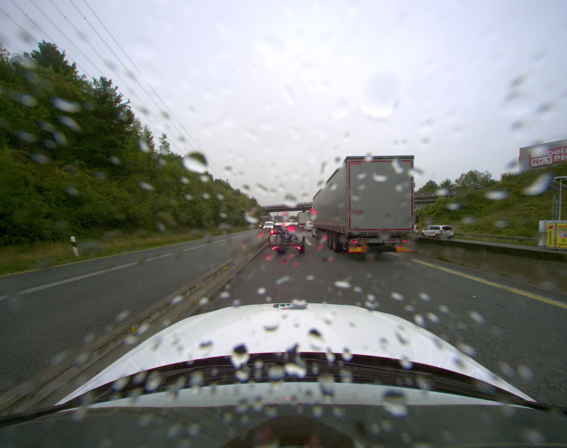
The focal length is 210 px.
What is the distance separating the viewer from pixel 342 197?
26.1 feet

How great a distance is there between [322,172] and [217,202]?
3169 cm

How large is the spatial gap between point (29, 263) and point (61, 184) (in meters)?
6.62

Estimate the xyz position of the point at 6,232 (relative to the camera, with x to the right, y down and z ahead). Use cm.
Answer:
(-1290, 39, 1022)

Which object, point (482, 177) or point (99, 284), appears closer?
point (99, 284)

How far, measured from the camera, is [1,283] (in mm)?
5913

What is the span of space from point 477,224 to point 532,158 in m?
55.8

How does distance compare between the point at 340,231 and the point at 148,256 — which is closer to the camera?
the point at 340,231

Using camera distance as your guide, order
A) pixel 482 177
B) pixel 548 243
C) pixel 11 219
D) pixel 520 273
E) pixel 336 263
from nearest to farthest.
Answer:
pixel 520 273, pixel 336 263, pixel 11 219, pixel 548 243, pixel 482 177

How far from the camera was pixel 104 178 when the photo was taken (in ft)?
61.3

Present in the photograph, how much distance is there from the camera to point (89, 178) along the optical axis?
50.0 ft

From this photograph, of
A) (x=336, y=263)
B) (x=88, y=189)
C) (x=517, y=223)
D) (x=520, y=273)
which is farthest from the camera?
(x=517, y=223)

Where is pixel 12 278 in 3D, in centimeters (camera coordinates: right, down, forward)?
(-791, 157, 642)

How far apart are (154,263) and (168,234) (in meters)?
13.2

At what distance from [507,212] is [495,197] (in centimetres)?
798

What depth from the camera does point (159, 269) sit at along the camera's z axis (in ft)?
24.1

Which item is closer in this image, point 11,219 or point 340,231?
point 340,231

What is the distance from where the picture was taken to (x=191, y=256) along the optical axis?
10.3 metres

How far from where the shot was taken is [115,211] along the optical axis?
14.8 m

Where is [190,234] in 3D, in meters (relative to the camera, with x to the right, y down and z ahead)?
(-9.34, 1.09, 21.75)

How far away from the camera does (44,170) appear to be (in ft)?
43.4

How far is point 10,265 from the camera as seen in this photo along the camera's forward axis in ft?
24.2

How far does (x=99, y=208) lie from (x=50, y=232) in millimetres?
2983
